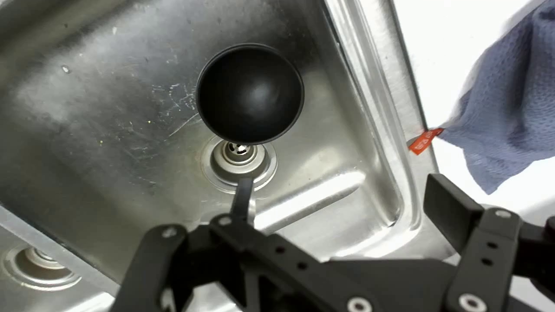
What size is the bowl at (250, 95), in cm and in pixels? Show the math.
Real size ≈ 12.1 cm
Edge pixels: (209, 62), (289, 128)
Size in pixels = √((289 - 209)² + (128 - 62)²) = 104 px
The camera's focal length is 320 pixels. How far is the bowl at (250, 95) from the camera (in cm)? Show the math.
Distance from the camera = focal length · real size / size in pixels = 320 · 12.1 / 104 = 37.2 cm
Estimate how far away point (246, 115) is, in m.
0.388
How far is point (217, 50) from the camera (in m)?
0.385
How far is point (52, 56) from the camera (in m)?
0.357
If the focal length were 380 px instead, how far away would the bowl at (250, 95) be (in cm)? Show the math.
Distance from the camera = focal length · real size / size in pixels = 380 · 12.1 / 104 = 44.2 cm
